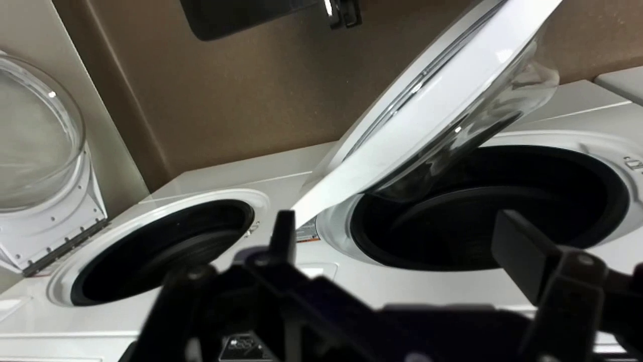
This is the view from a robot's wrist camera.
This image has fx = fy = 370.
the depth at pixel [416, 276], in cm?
Approximately 45.2 centimeters

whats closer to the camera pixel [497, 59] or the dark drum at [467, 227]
Pixel [497, 59]

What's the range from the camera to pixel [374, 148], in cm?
Approximately 43.1 centimeters

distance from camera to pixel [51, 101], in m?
Approximately 0.996 meters

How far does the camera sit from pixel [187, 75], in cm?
Approximately 133.3 centimeters

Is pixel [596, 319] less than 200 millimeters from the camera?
Yes

